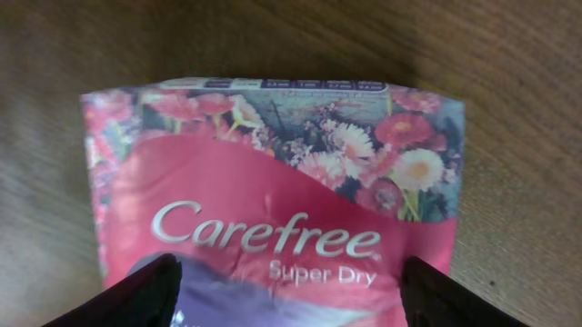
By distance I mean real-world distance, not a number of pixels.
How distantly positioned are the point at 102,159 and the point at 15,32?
0.122 metres

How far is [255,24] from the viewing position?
0.466 ft

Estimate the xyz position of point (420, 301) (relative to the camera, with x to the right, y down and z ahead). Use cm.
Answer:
(3.6, 3.8, 8.1)

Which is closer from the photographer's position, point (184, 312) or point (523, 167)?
point (184, 312)

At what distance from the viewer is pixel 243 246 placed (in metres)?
0.096

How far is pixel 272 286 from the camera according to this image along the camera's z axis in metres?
0.098

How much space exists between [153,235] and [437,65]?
139 mm

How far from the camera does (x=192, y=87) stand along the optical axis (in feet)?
0.304

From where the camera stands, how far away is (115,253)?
10.6 centimetres

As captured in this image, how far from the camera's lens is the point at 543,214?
0.140 m

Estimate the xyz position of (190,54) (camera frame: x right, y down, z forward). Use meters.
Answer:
(-0.049, -0.054, 0.149)

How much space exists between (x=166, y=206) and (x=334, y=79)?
9.4 cm

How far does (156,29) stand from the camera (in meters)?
0.149

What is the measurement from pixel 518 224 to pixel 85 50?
23.8cm

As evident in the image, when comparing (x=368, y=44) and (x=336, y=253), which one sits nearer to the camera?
(x=336, y=253)

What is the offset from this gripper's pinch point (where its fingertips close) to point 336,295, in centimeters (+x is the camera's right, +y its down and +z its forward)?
(1.6, 0.9, 0.2)

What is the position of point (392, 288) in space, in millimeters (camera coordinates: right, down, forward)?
(34, 41, 95)

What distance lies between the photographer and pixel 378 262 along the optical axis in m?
0.093

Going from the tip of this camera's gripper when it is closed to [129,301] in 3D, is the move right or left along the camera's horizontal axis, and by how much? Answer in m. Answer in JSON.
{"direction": "left", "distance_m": 0.036}

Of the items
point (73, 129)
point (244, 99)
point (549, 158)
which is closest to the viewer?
point (244, 99)

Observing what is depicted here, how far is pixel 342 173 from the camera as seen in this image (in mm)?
90

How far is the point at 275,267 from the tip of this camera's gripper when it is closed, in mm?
4

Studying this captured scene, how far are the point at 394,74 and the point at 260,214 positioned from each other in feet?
0.306

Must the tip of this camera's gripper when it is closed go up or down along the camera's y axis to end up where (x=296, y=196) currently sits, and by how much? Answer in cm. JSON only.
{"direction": "up", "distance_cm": 2.4}

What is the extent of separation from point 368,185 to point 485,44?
0.097 meters

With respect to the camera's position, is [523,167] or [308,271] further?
[523,167]

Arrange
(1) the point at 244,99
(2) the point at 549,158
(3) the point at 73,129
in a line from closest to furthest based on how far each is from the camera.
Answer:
(1) the point at 244,99, (2) the point at 549,158, (3) the point at 73,129
